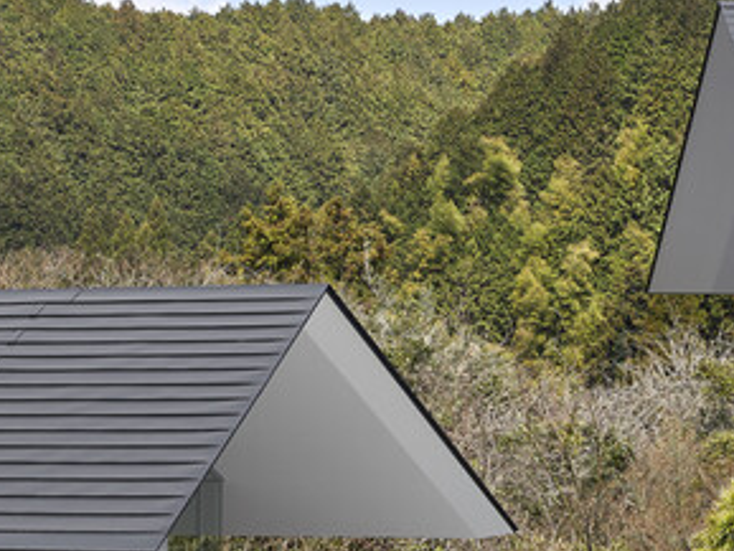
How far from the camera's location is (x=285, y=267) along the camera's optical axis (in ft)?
129

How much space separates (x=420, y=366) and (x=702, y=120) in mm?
10661

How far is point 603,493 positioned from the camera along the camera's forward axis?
81.6 ft

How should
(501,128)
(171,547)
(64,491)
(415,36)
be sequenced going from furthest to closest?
(415,36) > (501,128) > (171,547) > (64,491)

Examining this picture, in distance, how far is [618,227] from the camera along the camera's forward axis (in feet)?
158

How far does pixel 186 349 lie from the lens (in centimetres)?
1218

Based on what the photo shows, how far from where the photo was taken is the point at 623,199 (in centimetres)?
4834

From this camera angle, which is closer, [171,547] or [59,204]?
[171,547]

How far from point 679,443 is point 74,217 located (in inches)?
924

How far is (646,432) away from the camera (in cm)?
3289

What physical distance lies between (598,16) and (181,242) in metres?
15.0

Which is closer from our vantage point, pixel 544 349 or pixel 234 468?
pixel 234 468

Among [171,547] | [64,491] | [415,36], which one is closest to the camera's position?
[64,491]

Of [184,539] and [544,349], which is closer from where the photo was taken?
[184,539]

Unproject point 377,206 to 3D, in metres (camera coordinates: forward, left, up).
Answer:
(51.87, -0.27, 1.72)

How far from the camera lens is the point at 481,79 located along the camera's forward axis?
213 feet

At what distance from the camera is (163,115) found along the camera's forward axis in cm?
5667

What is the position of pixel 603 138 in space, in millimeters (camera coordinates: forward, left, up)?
(52731, -6071, 3536)

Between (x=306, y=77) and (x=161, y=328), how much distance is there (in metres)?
48.0

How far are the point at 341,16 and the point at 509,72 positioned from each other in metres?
7.91

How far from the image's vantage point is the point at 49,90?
5586 cm

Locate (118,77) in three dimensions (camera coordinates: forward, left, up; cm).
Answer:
(5760, 679, 542)

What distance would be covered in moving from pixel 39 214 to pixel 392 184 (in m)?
9.18
